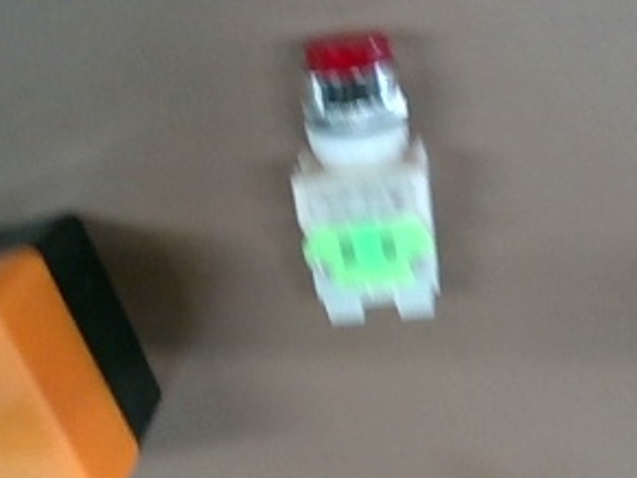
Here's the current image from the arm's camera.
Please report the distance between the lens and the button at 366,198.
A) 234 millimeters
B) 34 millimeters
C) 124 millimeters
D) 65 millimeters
A
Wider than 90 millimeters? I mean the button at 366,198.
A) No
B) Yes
A
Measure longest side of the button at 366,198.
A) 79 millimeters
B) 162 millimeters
A
